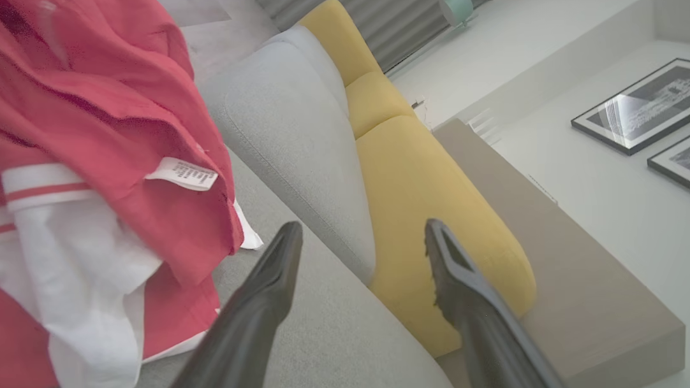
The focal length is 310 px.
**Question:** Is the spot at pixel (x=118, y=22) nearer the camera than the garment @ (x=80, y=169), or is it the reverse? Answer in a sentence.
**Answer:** In this photo, of the spot at pixel (x=118, y=22) and the garment @ (x=80, y=169), the one closer to the camera is the garment @ (x=80, y=169).

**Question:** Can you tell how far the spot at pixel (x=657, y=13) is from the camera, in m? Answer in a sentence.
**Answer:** The range from the camera to the spot at pixel (x=657, y=13) is 1.641 meters.

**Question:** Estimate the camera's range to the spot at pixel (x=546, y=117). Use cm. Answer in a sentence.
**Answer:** The spot at pixel (x=546, y=117) has a depth from the camera of 184.2 centimeters.

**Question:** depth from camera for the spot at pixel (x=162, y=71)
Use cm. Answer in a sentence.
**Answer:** From the viewpoint of this photo, the spot at pixel (x=162, y=71) is 18.1 centimeters away.

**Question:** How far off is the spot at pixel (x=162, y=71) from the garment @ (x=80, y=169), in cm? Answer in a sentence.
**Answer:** The Euclidean distance from the garment @ (x=80, y=169) to the spot at pixel (x=162, y=71) measures 7.3 centimeters.

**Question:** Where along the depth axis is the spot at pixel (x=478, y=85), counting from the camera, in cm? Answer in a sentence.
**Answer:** The spot at pixel (x=478, y=85) appears at a camera distance of 203.2 centimeters.

